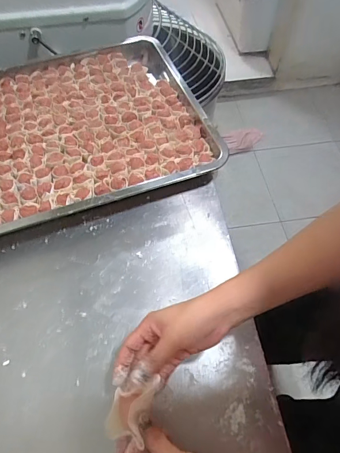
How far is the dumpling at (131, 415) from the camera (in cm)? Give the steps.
Edges: (157, 375), (135, 449)
Real size ≈ 8.0 cm
Size in the image = √((157 − 135)² + (449 − 375)²) = 77 px
Focal length ≈ 350 px
Distance = focal length × real size / size in the image = 350 × 8.0 / 77 = 36.4 cm
